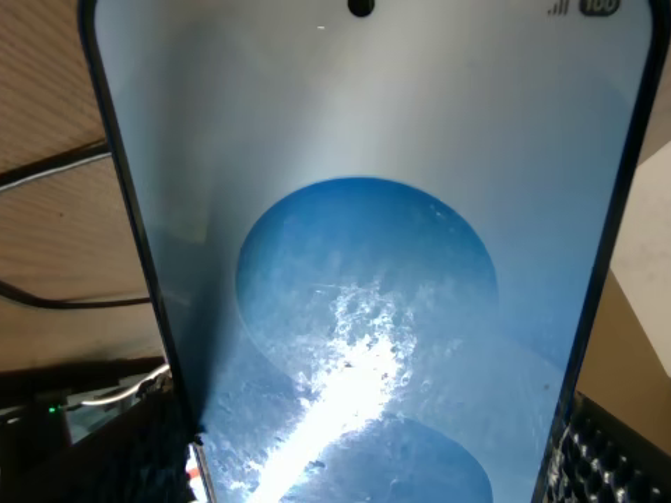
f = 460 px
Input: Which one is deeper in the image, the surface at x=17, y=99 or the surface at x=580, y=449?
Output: surface at x=17, y=99
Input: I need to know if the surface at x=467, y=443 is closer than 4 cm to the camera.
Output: no
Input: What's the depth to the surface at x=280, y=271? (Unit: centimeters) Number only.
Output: 7.8
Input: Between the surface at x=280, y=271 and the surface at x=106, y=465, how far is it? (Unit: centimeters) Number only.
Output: 3.7
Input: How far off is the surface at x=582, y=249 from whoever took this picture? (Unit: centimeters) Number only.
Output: 6.8
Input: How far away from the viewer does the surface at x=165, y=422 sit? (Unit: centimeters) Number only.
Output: 8.4
